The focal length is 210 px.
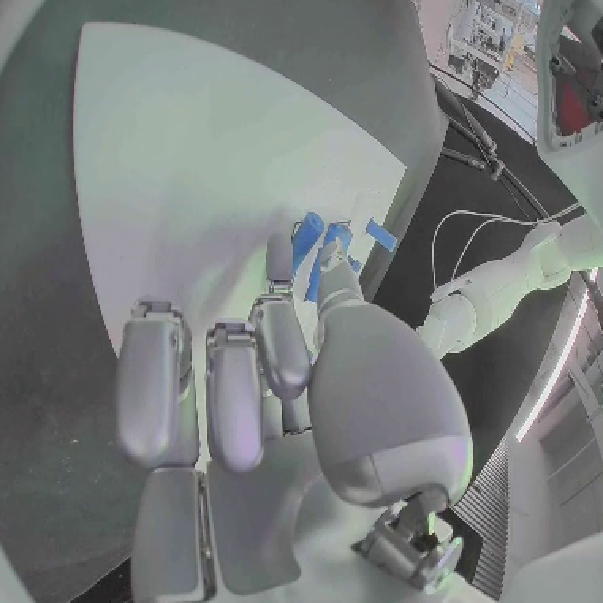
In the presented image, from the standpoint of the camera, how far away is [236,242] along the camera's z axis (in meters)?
0.123

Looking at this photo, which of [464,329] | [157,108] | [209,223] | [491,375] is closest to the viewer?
[157,108]

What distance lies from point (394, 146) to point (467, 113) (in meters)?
0.502

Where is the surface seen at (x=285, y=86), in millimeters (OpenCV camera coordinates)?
(-10, -90, 90)

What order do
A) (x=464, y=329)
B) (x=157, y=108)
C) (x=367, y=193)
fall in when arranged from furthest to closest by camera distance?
(x=464, y=329), (x=367, y=193), (x=157, y=108)

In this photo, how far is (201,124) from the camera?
2.85 inches

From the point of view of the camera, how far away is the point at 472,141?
488mm

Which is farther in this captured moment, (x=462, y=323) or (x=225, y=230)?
(x=462, y=323)

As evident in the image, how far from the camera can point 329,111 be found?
12.3cm

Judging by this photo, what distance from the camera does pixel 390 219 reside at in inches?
15.19

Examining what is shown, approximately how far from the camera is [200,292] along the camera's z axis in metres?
0.119

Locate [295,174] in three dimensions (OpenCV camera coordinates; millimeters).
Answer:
(-5, -67, 132)

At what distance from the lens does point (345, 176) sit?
7.09 inches

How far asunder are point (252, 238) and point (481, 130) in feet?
2.423

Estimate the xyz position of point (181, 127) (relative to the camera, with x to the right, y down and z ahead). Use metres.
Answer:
(-0.048, -0.055, 0.067)

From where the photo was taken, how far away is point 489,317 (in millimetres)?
301

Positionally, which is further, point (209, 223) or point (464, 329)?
point (464, 329)

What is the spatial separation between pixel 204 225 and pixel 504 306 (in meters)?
0.477

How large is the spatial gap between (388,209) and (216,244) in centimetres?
31.2

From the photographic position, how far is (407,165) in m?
0.312

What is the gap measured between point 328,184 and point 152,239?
0.440 ft

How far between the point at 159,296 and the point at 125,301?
0.018 meters

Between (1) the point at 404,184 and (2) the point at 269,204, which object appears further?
(1) the point at 404,184
